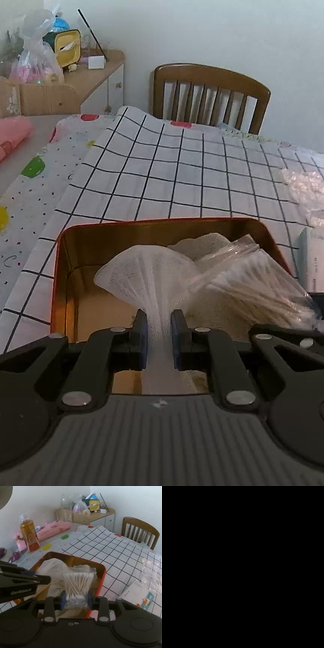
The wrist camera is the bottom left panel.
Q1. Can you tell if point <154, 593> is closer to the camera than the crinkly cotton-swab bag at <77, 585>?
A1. nope

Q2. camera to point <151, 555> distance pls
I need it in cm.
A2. 36

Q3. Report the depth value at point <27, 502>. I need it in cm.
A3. 48

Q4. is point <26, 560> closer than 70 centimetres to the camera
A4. yep

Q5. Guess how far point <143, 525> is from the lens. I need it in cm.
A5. 74

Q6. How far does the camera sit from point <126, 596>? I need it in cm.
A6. 20

